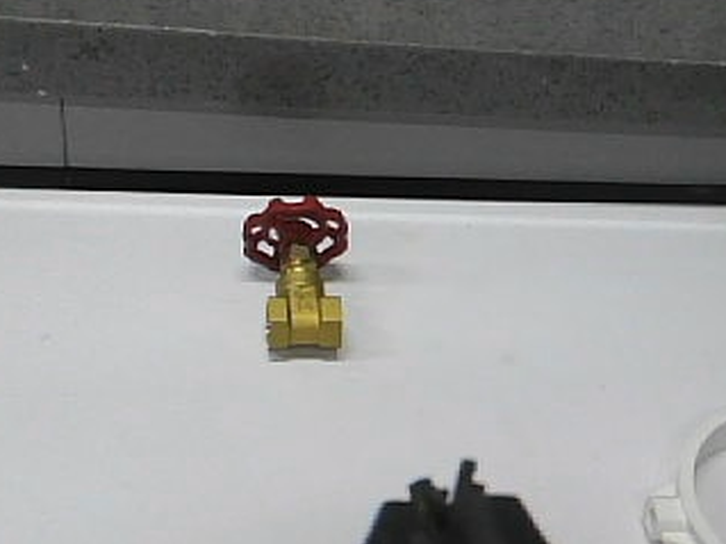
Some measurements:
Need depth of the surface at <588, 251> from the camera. ~60.9 cm
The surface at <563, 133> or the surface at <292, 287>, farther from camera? the surface at <563, 133>
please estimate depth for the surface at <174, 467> ~46.1 cm
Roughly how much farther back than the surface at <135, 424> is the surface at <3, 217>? ~10.5 cm
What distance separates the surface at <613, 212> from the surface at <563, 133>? ~5.7 cm
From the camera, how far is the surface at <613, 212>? ~64.2 cm
